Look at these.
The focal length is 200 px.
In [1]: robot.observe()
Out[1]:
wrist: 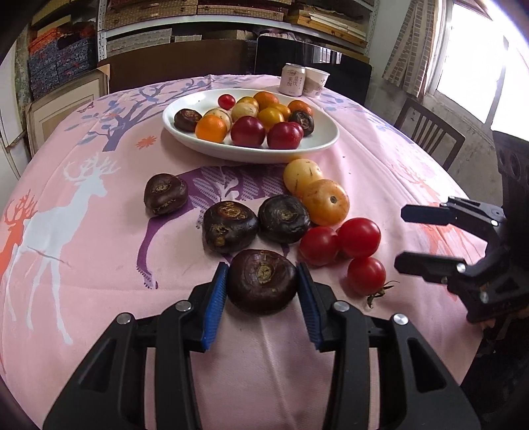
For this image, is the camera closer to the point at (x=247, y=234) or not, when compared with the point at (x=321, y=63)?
yes
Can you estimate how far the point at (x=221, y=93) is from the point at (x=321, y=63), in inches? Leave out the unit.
100.1
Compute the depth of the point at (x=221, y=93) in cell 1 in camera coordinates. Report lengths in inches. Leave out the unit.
13.0
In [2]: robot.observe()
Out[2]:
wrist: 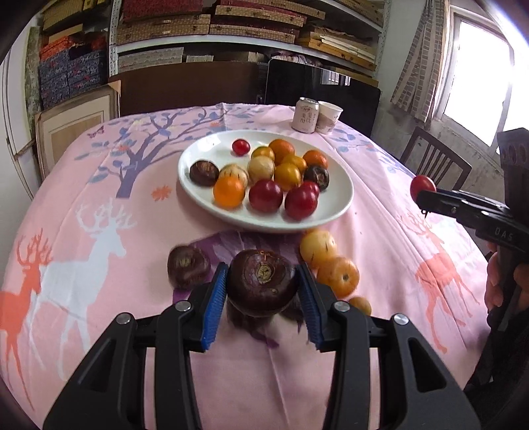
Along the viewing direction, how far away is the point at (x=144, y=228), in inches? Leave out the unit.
8.3
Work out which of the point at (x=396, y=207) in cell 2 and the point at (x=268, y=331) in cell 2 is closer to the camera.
point at (x=268, y=331) in cell 2
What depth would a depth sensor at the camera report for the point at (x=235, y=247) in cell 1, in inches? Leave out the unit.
5.7
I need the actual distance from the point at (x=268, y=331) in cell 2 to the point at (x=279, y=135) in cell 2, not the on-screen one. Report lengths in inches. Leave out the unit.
13.5
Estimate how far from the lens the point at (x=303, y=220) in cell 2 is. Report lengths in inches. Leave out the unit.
9.7
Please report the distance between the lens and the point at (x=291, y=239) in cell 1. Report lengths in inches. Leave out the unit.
6.1
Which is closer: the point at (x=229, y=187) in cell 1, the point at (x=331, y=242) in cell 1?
point at (x=331, y=242) in cell 1
